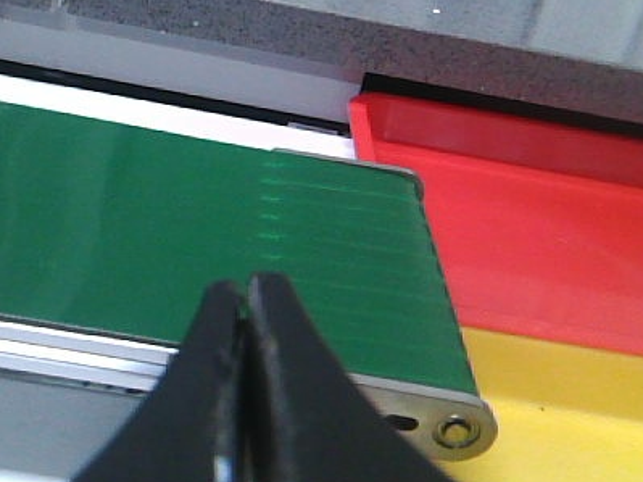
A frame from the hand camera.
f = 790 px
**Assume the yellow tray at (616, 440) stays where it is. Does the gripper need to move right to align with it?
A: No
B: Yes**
B

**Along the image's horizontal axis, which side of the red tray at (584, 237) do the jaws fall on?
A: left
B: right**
A

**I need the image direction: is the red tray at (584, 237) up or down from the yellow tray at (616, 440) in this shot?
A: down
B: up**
B

